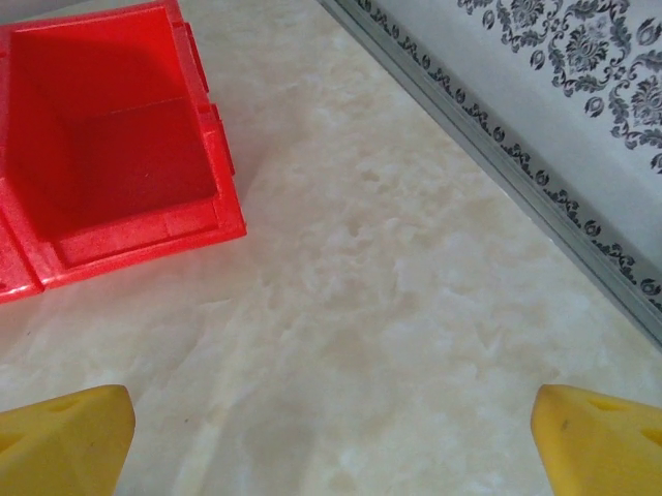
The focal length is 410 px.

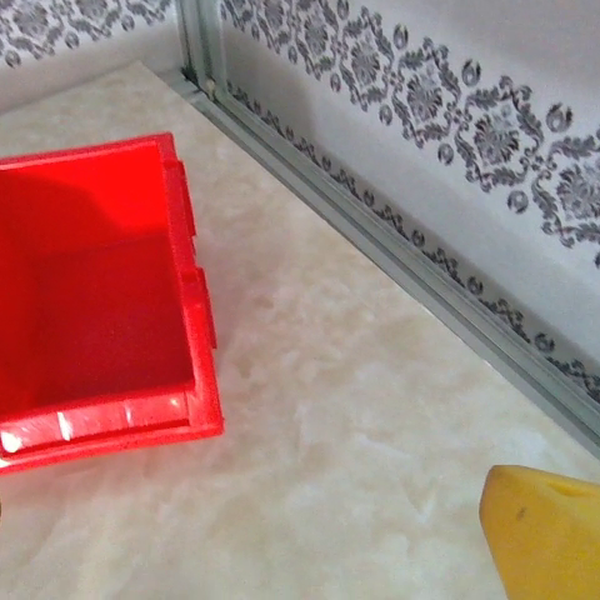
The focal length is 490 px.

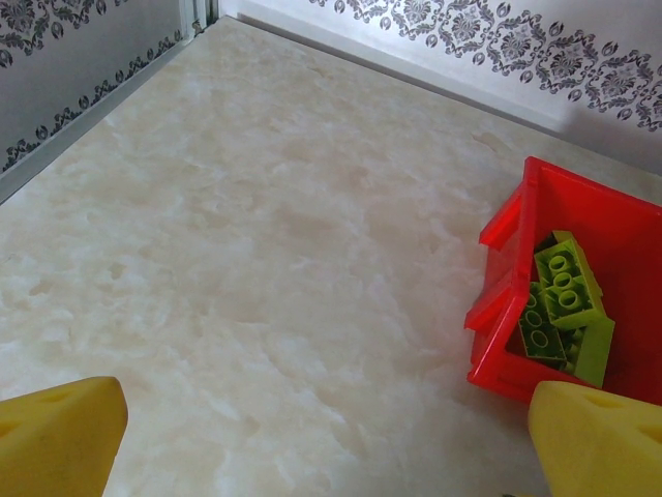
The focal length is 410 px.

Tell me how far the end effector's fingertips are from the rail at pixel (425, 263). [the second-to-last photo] Roughly 318 mm.
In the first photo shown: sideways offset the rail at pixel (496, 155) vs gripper Right: 149 mm.
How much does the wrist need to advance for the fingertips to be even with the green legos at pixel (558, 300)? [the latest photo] Roughly 186 mm.
